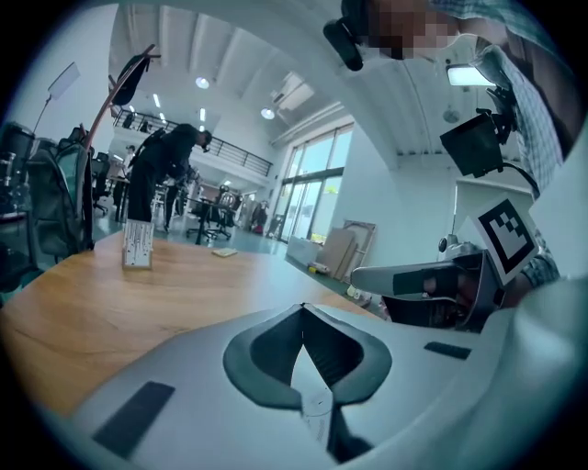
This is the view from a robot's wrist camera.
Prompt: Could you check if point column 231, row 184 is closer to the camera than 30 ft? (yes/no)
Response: Yes

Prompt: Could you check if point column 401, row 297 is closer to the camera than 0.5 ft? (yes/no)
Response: Yes

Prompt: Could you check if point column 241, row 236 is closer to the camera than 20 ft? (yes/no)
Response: Yes

